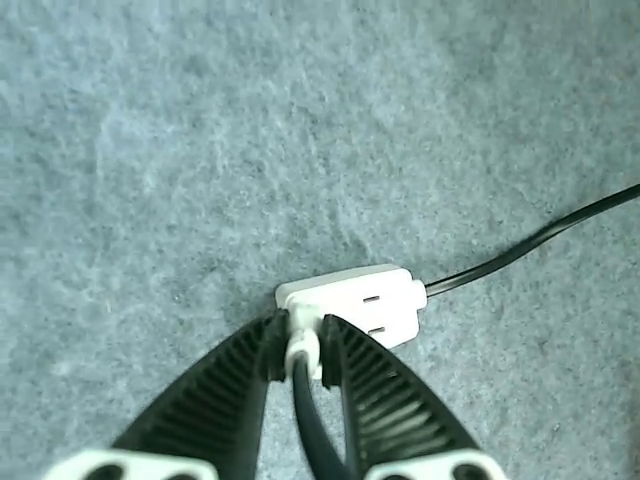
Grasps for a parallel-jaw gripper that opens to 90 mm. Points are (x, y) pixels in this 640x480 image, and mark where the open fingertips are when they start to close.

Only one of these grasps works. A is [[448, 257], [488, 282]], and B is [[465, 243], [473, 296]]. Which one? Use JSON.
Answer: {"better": "B", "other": "slips"}

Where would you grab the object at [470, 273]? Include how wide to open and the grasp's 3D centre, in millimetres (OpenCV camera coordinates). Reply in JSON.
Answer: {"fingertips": [[471, 237], [484, 298]], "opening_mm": 28, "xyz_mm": [64, 12, 197]}

